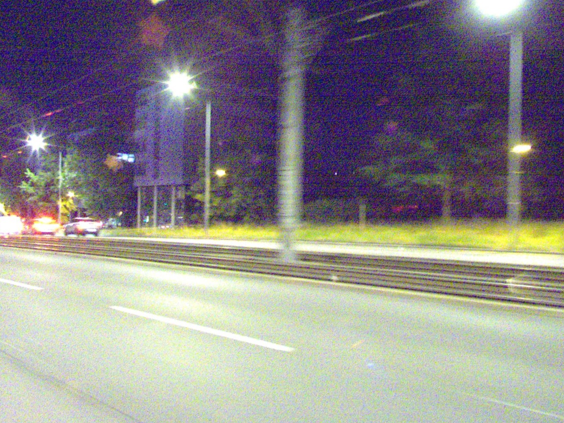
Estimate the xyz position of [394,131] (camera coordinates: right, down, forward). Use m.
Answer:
(8.06, -5.62, 33.59)

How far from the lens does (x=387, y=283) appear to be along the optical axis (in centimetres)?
1007

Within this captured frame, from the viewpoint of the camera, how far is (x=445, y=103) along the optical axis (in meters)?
30.0

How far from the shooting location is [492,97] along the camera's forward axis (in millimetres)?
32395

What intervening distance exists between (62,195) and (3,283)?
5656cm

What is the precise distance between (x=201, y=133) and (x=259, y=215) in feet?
63.3

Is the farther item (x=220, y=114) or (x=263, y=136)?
(x=263, y=136)

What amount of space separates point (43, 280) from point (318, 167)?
228ft

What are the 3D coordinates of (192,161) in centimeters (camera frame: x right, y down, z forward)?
(-1182, -635, 6027)

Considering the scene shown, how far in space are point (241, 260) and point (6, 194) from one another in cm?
7136

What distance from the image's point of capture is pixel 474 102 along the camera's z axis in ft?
104

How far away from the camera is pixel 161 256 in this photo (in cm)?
1552

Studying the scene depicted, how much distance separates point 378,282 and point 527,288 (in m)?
2.81

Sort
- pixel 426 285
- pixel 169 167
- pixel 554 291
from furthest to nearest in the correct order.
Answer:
pixel 169 167
pixel 426 285
pixel 554 291

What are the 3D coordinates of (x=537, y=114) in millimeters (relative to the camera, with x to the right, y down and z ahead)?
(38441, -14145, 71246)

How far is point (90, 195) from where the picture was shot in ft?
164

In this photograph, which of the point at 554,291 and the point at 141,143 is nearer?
the point at 554,291

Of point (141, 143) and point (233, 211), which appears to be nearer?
point (233, 211)

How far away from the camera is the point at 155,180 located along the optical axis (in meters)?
65.3

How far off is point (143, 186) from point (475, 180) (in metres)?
48.5

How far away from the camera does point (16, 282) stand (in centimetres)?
958

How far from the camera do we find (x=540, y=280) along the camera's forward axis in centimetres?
1030

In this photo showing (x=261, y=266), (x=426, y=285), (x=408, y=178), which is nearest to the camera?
(x=426, y=285)
